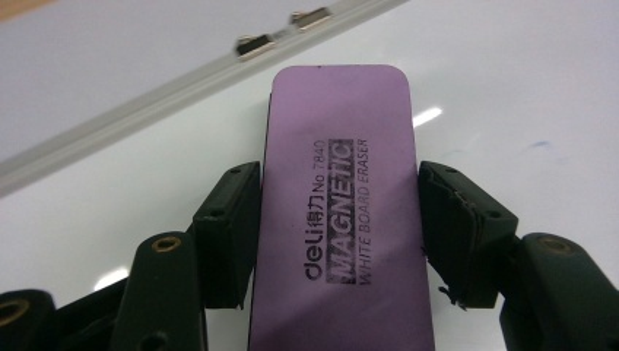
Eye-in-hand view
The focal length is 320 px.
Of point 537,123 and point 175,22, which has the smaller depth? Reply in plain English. Between point 537,123 and point 175,22, the one closer to the camera is point 537,123.
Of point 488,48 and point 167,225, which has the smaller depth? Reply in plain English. In the depth comparison of point 488,48 and point 167,225, the closer one is point 167,225.
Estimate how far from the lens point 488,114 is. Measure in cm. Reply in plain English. Relative to the camera, point 488,114 sits at a depth of 14.0cm.
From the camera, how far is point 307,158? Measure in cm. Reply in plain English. Looking through the camera, point 307,158 is about 9.5cm away.
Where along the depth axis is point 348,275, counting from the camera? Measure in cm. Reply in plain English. Point 348,275 has a depth from the camera of 8.1cm.
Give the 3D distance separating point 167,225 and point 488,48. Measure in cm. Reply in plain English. The direct distance between point 167,225 and point 488,48 works out to 16.8cm.
